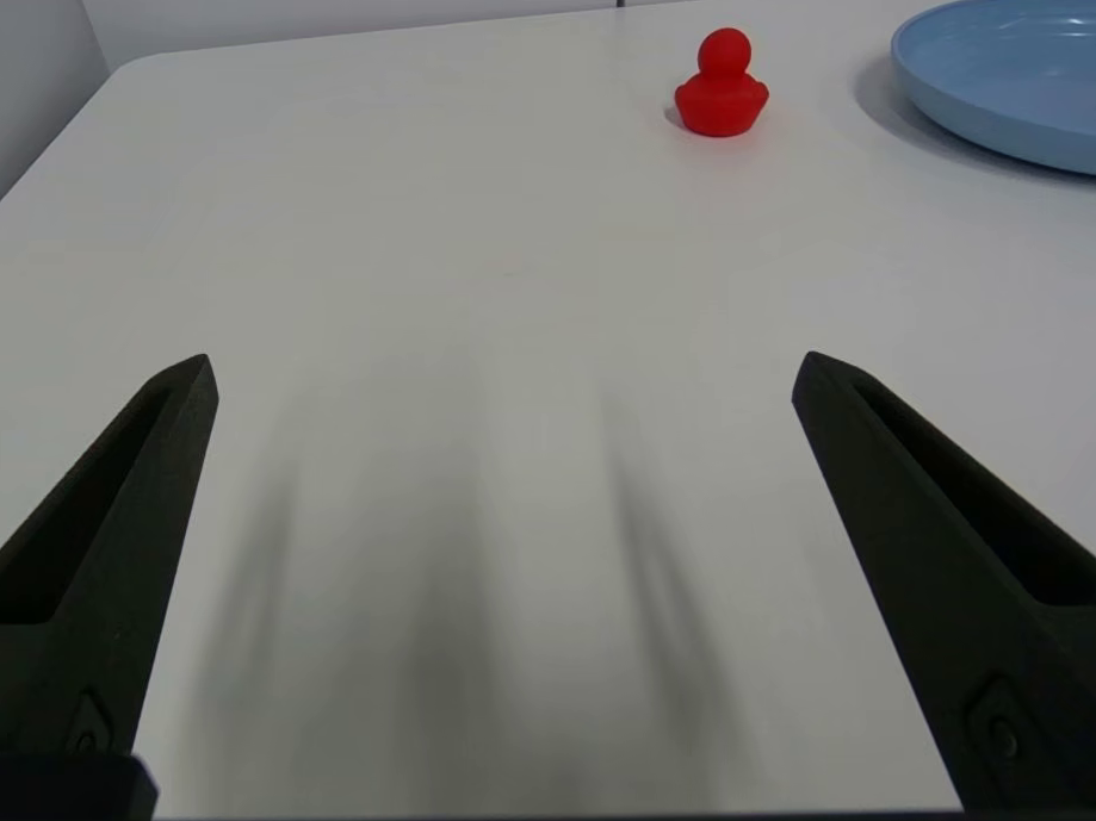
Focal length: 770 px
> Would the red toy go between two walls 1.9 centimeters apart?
no
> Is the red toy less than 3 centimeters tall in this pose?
no
